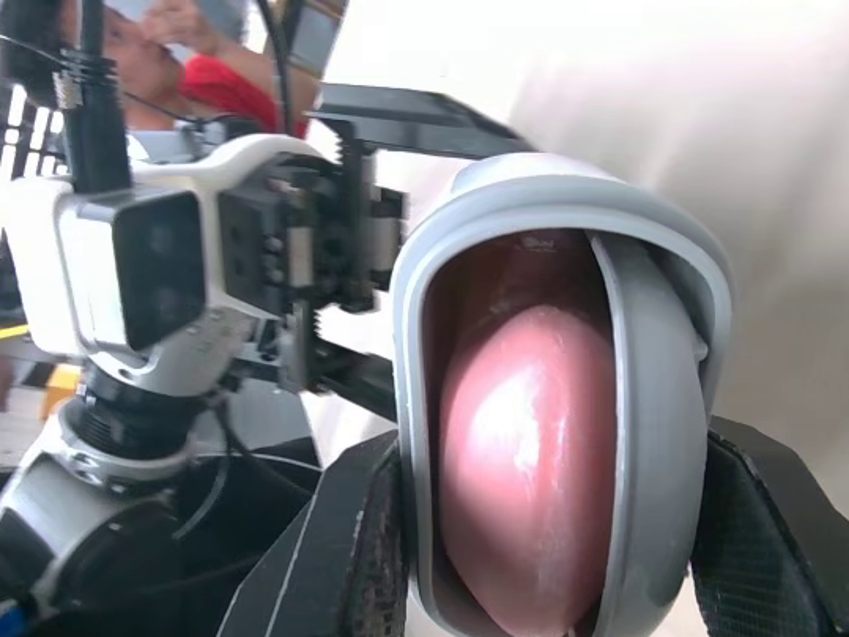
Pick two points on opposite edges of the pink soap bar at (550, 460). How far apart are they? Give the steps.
Real size ≈ 2.0 cm
Endpoints: (441, 460), (615, 460)
Size in pixels = 615 − 441 = 174 px
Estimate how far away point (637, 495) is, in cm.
6.3
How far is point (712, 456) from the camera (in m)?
0.075
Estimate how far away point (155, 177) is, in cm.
16.9
